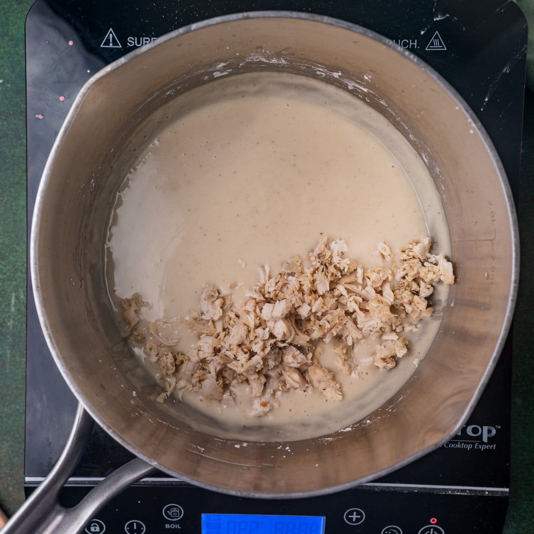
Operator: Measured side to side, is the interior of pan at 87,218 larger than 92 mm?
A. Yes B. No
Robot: A
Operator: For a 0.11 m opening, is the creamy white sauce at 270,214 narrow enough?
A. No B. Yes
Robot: A
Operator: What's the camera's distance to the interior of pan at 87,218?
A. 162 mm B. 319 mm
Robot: B
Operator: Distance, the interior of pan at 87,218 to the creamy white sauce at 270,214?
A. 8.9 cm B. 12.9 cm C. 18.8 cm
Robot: A
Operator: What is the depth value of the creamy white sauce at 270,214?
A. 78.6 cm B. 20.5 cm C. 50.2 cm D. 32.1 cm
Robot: D
